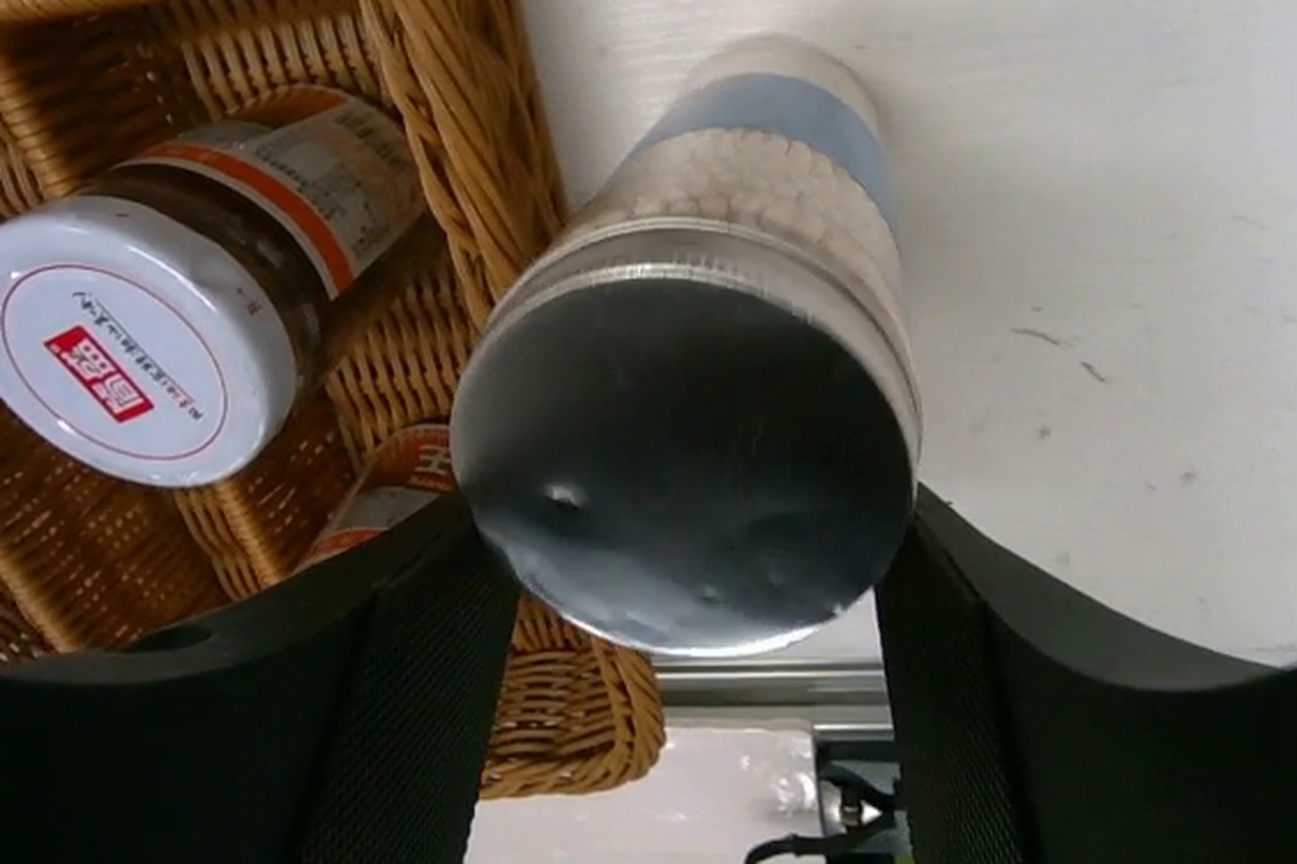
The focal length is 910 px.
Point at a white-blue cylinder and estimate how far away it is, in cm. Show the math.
Pixel: (738, 249)
Edges: (460, 394), (905, 334)
Span in the image = sqrt((905 - 460)**2 + (394 - 334)**2) = 449 px
Real span ~ 5.4 cm
Distance = focal length * real span / span in the image = 910 * 5.4 / 449 = 10.9 cm
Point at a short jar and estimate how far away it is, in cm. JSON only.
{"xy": [173, 339], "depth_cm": 17.0}
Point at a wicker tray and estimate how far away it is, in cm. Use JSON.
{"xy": [427, 14], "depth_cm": 17.1}
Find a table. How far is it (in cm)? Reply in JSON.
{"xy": [1153, 155], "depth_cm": 23.7}
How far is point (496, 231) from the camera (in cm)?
19.7
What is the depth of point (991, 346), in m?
0.27
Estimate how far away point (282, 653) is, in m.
0.07
